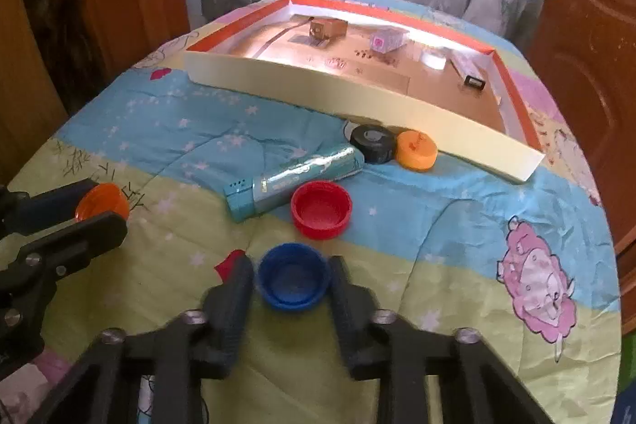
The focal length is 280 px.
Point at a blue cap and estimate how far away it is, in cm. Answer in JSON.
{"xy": [292, 278], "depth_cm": 12.1}
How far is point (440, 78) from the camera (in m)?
0.242
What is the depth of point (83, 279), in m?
0.118
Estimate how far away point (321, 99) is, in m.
0.195
